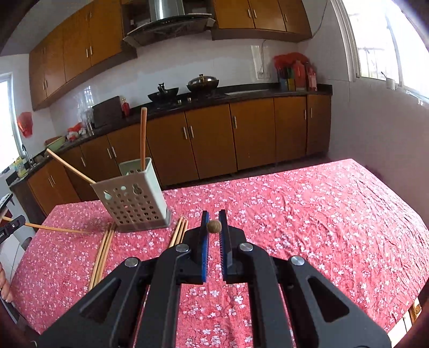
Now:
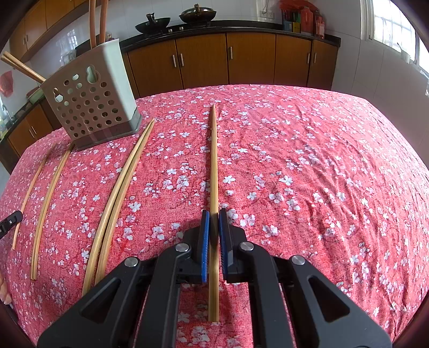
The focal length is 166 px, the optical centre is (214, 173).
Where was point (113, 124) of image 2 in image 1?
[152, 220]
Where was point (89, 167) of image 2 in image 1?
[137, 248]
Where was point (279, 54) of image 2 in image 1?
[278, 117]
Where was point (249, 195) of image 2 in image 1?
hidden
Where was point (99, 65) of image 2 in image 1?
[142, 184]
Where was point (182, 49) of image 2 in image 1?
[191, 121]
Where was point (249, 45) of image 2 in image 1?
[251, 112]
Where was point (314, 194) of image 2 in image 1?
hidden
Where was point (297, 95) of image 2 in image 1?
[285, 183]
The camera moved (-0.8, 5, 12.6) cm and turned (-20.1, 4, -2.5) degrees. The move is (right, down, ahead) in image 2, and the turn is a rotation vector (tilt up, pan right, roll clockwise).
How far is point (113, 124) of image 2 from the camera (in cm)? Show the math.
Match in image 1: (152, 220)
Lens distortion: too large to triangulate
Estimated depth ~ 20.3 cm
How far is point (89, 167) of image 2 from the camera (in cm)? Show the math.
Match in image 1: (137, 248)
Lens distortion: too large to triangulate
Estimated depth ~ 18.5 cm
